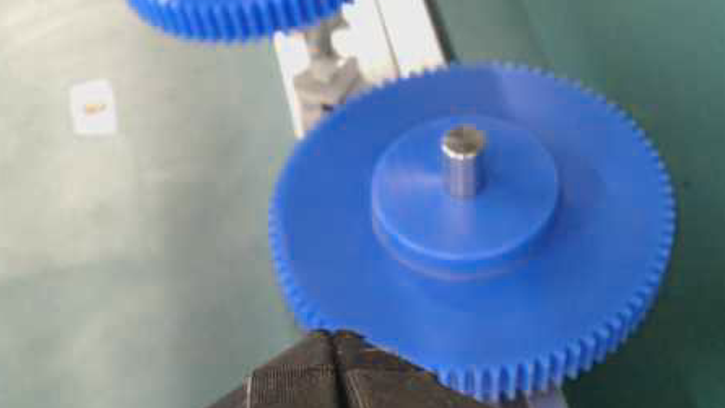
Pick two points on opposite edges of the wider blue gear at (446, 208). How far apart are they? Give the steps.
True size ~ 11.9 cm
Edges: (297, 146), (653, 294)
Size in the image = sqrt((653 - 297)**2 + (294 - 146)**2) = 386 px
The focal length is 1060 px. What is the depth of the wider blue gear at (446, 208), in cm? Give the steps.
Depth = focal length * true size / size in the image = 1060 * 11.9 / 386 = 32.7 cm
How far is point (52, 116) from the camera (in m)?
0.435
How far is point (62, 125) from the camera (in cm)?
43.1
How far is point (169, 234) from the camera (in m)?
0.392
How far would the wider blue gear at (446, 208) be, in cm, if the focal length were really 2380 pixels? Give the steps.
Depth = focal length * true size / size in the image = 2380 * 11.9 / 386 = 73.4 cm
